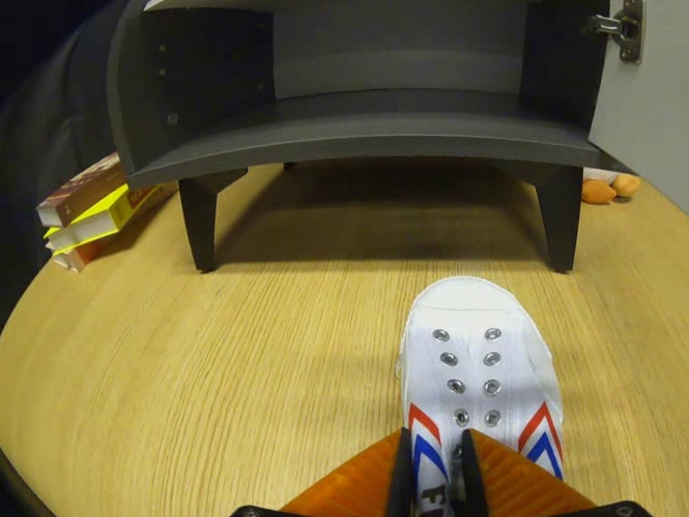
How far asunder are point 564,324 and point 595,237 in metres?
0.147

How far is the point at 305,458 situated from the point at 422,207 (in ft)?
0.935

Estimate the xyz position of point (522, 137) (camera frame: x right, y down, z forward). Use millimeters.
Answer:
(103, -91, 178)

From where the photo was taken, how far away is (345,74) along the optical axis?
411 millimetres

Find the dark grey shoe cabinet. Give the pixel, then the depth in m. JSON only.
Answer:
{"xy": [380, 136], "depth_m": 0.191}

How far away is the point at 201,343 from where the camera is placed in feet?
0.775

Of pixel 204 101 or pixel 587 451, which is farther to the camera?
pixel 204 101

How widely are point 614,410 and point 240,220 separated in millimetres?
402

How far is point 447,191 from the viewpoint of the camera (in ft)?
1.218

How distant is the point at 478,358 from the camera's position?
147 mm

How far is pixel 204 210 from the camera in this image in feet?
0.952

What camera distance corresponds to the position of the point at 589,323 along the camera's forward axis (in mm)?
191

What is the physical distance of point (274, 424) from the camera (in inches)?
6.85

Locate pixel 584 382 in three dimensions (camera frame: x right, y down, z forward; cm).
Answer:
(14.2, 8.6, 15.4)

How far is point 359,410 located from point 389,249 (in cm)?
16.3

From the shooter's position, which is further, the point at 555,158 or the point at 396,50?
the point at 396,50

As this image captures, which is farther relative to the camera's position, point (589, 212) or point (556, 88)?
point (589, 212)

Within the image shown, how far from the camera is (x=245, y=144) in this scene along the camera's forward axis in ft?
0.723

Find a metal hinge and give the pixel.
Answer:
[626, 28]
